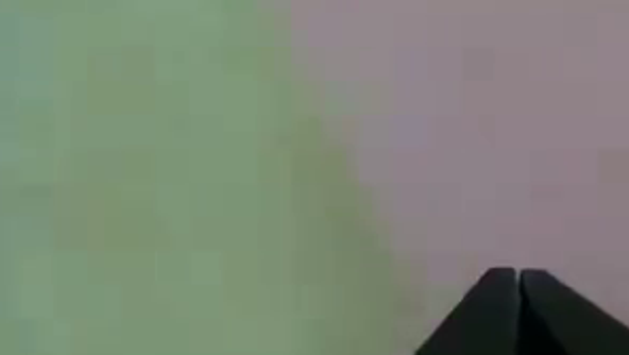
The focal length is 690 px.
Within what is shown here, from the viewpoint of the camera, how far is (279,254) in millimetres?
157

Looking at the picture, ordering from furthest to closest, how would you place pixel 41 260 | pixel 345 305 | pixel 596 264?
pixel 41 260, pixel 345 305, pixel 596 264

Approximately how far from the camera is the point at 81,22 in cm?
19.9

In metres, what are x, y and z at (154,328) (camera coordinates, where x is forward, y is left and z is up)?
(0.167, 0.035, -0.035)

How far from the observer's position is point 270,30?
17.2cm

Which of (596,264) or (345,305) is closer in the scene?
(596,264)

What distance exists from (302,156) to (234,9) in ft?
0.14

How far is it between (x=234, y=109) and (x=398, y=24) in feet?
0.14

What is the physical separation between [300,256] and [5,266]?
8.1 cm

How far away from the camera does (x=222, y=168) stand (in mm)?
169

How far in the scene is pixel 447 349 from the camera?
0.07m

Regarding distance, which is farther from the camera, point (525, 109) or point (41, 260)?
point (41, 260)

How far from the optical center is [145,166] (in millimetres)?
178

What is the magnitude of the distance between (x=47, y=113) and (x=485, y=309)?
147 mm

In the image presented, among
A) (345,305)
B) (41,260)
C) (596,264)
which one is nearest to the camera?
(596,264)

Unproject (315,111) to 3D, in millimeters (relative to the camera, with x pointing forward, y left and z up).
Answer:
(161, -1, 15)

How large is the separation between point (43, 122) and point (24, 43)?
25 millimetres

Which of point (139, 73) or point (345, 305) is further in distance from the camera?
point (139, 73)

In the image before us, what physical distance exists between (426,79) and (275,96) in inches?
1.46

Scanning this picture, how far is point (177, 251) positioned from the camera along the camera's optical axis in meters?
0.17

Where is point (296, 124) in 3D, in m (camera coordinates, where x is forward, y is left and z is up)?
(0.163, 0.003, 0.012)

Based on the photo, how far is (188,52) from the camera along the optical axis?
0.18 metres

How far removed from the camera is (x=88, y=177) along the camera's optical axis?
0.608 feet
